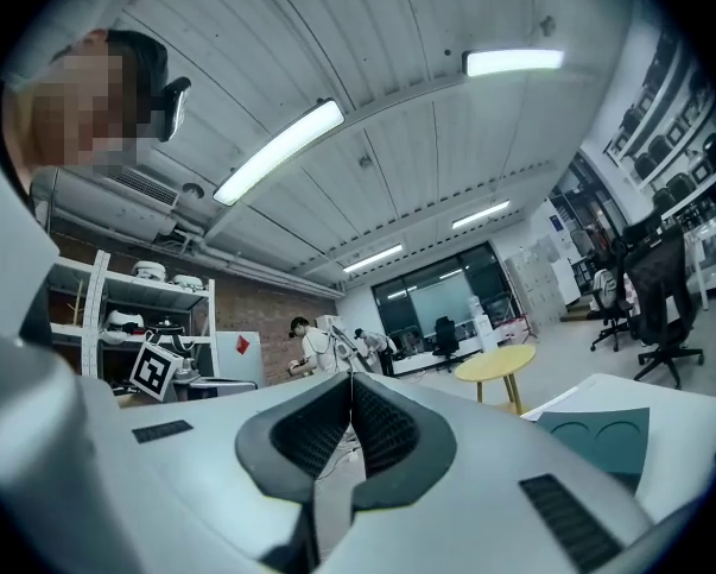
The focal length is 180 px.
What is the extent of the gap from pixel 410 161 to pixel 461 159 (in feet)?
2.656

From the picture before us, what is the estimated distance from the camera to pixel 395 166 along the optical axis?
1.931m

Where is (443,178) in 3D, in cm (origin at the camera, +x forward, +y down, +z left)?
(227.1, -158.1, -126.7)

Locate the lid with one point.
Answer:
[600, 439]

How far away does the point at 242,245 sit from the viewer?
8.053 ft

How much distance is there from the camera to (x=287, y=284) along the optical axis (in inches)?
130.85

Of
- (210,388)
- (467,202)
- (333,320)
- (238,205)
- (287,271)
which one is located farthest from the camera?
(333,320)

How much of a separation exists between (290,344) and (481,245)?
5.244 metres

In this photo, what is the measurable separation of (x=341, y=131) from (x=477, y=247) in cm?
468.1

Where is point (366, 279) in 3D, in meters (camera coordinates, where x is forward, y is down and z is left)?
(5.197, -0.209, -0.243)

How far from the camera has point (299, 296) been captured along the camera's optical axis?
3.820 meters

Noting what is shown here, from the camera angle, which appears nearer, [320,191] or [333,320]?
[320,191]

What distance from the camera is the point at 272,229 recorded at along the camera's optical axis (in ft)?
7.791

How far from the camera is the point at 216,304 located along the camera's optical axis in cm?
204.8

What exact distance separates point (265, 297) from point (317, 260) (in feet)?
3.981

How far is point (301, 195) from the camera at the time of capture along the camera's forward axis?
1971 millimetres

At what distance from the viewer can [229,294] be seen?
2.302 metres

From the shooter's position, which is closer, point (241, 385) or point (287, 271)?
point (241, 385)
